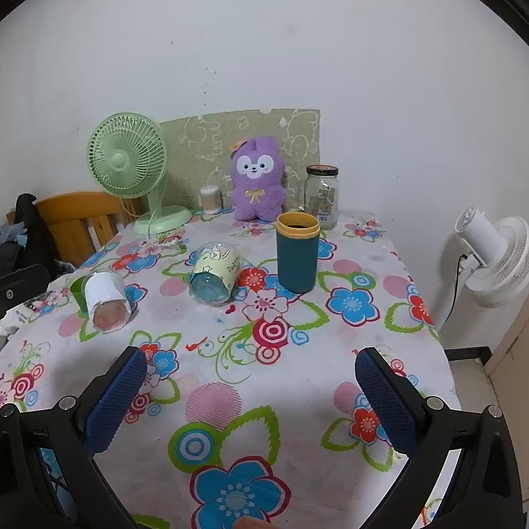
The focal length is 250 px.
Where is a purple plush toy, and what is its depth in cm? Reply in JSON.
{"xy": [257, 164], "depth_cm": 56.9}
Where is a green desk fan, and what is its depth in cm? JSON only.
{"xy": [126, 149], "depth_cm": 45.6}
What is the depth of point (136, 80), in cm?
52.1
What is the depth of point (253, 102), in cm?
54.2
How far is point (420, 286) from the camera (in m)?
0.742
